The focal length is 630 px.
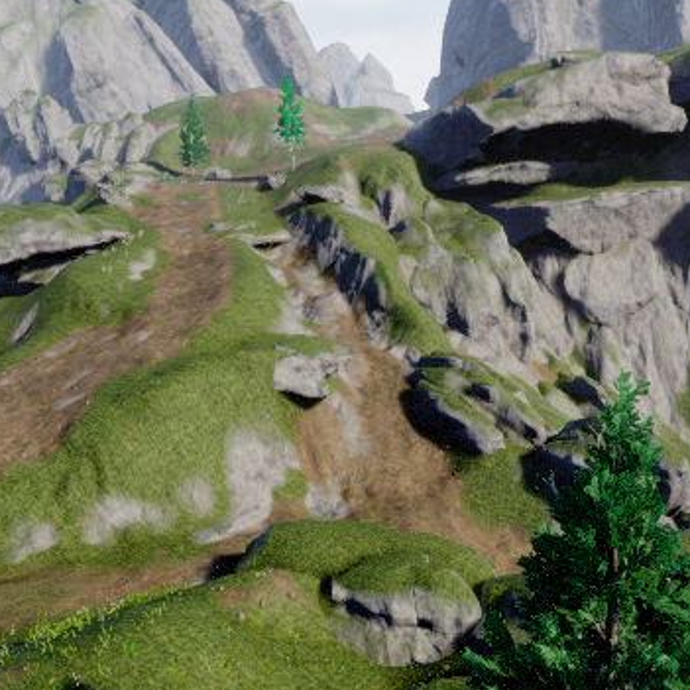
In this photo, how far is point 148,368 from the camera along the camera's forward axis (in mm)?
35109

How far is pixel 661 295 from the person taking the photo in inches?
2596

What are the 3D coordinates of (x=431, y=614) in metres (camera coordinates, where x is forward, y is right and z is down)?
(21.81, 2.91, 9.33)

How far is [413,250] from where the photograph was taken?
196 ft

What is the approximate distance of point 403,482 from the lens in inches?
1409

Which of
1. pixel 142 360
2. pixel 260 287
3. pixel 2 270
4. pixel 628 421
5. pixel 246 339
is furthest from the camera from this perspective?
pixel 2 270

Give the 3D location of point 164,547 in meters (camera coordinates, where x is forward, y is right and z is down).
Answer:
(28.54, -8.49, 9.42)

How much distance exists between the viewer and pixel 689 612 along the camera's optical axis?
850cm

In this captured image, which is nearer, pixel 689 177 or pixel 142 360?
pixel 142 360

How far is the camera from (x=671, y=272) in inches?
2622

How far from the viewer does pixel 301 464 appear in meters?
35.4

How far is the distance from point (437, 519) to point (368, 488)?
428 centimetres

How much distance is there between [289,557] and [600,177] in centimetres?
5878

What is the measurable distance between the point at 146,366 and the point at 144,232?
24.7 meters

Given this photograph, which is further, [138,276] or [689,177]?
[689,177]

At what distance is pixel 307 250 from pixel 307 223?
3841mm

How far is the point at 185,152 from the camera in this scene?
256 feet

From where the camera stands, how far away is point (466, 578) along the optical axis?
2349 centimetres

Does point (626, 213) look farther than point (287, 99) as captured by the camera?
No

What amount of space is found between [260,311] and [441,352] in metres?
12.7

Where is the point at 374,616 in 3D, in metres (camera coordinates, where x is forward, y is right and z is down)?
(22.11, 0.96, 9.58)

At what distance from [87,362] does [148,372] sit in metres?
5.40

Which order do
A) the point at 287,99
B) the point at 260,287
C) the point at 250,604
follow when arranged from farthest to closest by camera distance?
the point at 287,99 → the point at 260,287 → the point at 250,604
